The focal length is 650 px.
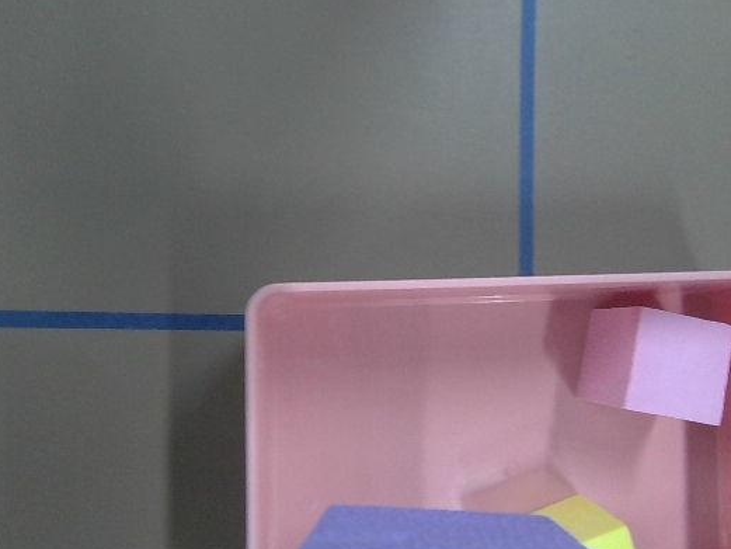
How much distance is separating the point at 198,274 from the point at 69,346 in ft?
0.280

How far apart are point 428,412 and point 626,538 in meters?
0.138

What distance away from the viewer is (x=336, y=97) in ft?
1.386

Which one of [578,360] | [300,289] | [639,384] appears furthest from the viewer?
[578,360]

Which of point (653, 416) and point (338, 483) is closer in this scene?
point (338, 483)

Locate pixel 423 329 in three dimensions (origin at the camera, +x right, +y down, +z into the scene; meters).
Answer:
(0.037, 0.036, 0.420)

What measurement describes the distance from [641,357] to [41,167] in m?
0.373

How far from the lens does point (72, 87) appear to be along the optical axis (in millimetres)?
401

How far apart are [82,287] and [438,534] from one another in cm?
32.0

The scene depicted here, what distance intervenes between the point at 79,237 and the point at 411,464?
0.811 feet

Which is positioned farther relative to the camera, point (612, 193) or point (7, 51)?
point (612, 193)

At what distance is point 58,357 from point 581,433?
335 mm

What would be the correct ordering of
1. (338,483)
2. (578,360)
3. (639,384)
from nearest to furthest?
(639,384)
(338,483)
(578,360)

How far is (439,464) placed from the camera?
0.417 metres

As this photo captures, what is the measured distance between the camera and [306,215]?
416mm

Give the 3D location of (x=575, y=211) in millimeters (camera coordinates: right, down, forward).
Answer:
(144, -43, 441)

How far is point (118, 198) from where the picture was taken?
1.319 feet

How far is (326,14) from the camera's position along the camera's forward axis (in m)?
0.424

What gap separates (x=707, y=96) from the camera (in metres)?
0.458

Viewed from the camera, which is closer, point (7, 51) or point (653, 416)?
point (7, 51)

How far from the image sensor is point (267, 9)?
41.9cm

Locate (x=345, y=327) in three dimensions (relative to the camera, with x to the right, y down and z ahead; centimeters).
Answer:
(-1.2, 3.4, 41.3)

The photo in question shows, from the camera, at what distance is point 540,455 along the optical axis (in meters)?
0.427
